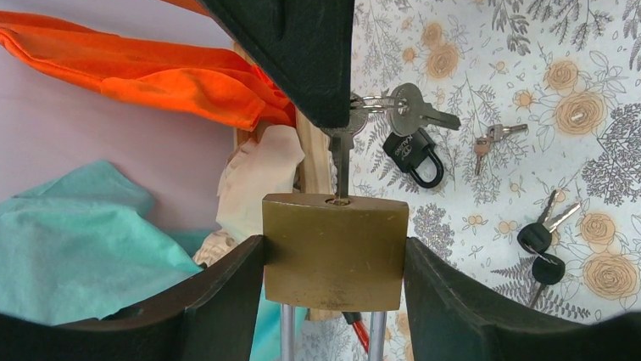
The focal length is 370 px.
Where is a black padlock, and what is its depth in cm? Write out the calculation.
Position in the image: (409, 149)
Endpoints: (401, 170), (433, 142)
Span in pixels = √((433 − 401)² + (170 − 142)²) = 43 px
Actual span ≈ 5.1 cm
Distance = focal length × actual span / span in pixels = 370 × 5.1 / 43 = 43.9 cm
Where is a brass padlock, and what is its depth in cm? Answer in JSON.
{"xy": [337, 242], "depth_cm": 13.8}
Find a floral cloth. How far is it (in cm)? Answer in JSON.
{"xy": [566, 60], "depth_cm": 34.2}
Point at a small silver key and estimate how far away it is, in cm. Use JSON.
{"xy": [498, 132], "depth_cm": 38.5}
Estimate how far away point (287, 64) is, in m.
0.12
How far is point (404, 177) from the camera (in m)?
0.48
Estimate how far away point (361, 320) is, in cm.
52.6
